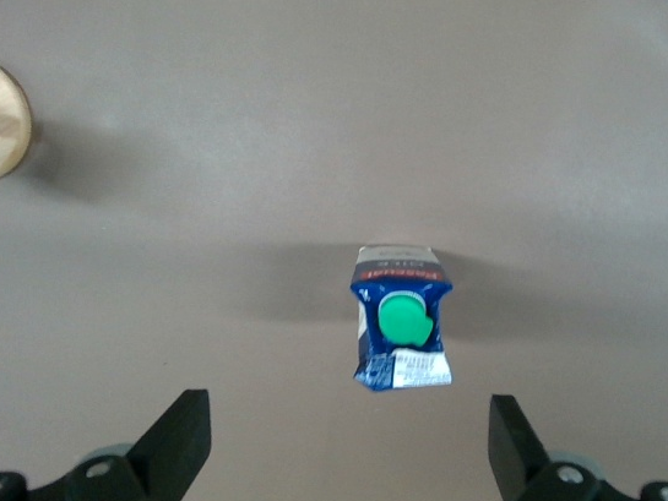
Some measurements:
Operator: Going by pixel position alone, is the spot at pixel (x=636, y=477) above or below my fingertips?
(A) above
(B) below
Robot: (B) below
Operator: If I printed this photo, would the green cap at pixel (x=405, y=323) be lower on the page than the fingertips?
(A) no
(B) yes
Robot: (A) no
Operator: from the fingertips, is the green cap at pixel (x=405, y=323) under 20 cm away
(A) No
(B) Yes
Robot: (B) Yes
